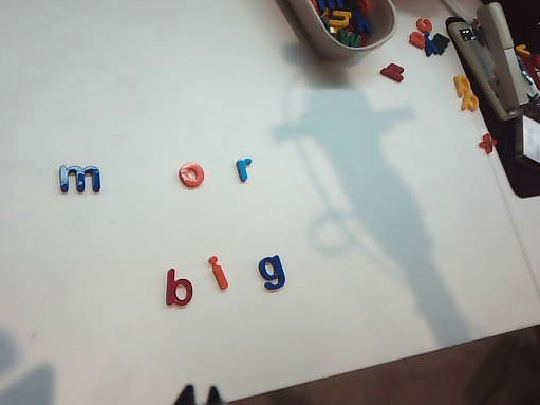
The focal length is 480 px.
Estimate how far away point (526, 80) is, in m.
0.710
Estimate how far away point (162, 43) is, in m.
0.518
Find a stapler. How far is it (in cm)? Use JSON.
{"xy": [483, 41], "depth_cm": 69.9}
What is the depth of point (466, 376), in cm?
144.8
